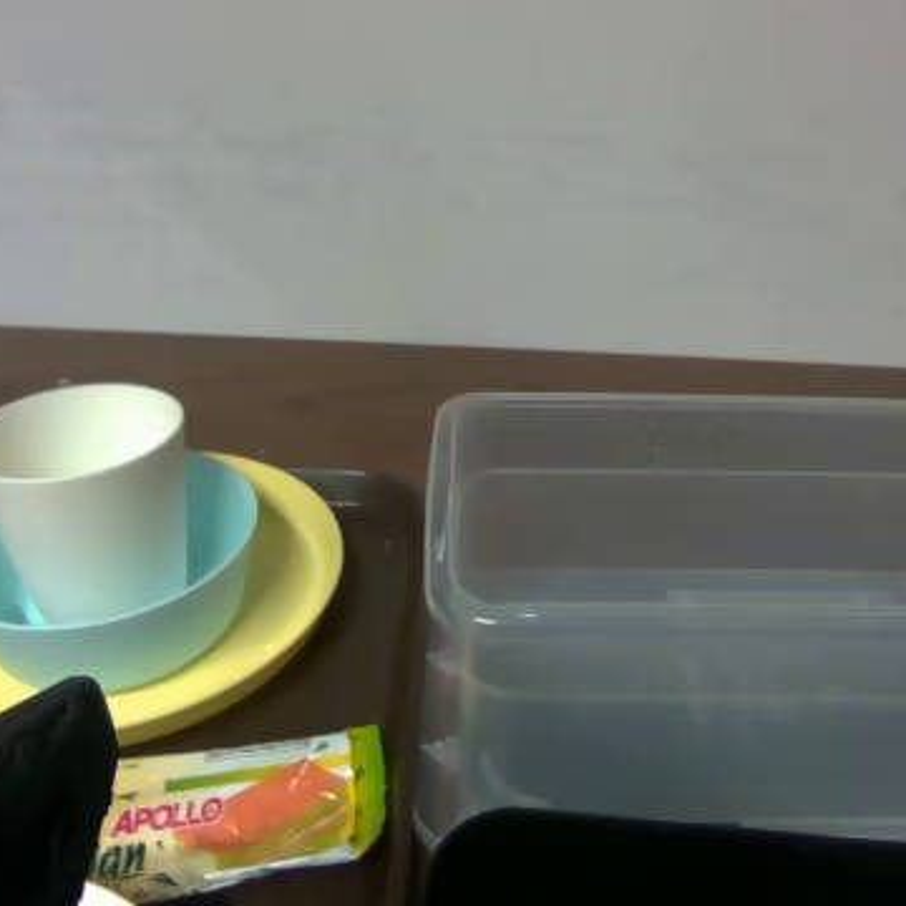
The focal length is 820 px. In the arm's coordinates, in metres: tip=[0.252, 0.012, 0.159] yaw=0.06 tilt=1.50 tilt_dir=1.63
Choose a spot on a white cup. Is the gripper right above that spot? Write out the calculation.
White cup: pixel (99, 476)
Where the gripper would land: below the image
Offset right in the image ≈ -0.135 m
Offset up in the image ≈ 0.171 m
Image right, in the arm's axes = (cos(yaw), sin(yaw)) = (cos(0.06), sin(0.06)) = (0.998, 0.060)
Image up, in the arm's axes = (-sin(yaw), cos(yaw)) = (-0.060, 0.998)
Move = offset right × image right + offset up × image up = -0.135 × (0.998, 0.060) + 0.171 × (-0.060, 0.998) = (-0.145, 0.163) m
New position = tip + move = (0.252, 0.012) + (-0.145, 0.163) = (0.107, 0.175) m
Distance to move = √((-0.145)² + 0.163²) = 0.218 m
Lined up (within 0.02 m)? 0.218 ≥ 0.02, so no
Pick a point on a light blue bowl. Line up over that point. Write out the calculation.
Light blue bowl: pixel (122, 650)
Where the gripper would land: below the image
Offset right in the image ≈ -0.130 m
Offset up in the image ≈ 0.150 m
Image right, in the arm's axes = (cos(yaw), sin(yaw)) = (cos(0.06), sin(0.06)) = (0.998, 0.060)
Image up, in the arm's axes = (-sin(yaw), cos(yaw)) = (-0.060, 0.998)
Move = offset right × image right + offset up × image up = -0.130 × (0.998, 0.060) + 0.150 × (-0.060, 0.998) = (-0.139, 0.142) m
New position = tip + move = (0.252, 0.012) + (-0.139, 0.142) = (0.113, 0.154) m
Distance to move = √((-0.139)² + 0.142²) = 0.199 m
Already lined up (within 0.02 m)? 0.199 ≥ 0.02, so no
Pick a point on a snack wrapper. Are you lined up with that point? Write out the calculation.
Snack wrapper: pixel (230, 816)
Where the gripper would land: below the image
Offset right in the image ≈ -0.082 m
Offset up in the image ≈ 0.104 m
Image right, in the arm's axes = (cos(yaw), sin(yaw)) = (cos(0.06), sin(0.06)) = (0.998, 0.060)
Image up, in the arm's axes = (-sin(yaw), cos(yaw)) = (-0.060, 0.998)
Move = offset right × image right + offset up × image up = -0.082 × (0.998, 0.060) + 0.104 × (-0.060, 0.998) = (-0.088, 0.099) m
New position = tip + move = (0.252, 0.012) + (-0.088, 0.099) = (0.164, 0.111) m
Distance to move = √((-0.088)² + 0.099²) = 0.132 m
Lined up (within 0.02 m)? 0.132 ≥ 0.02, so no
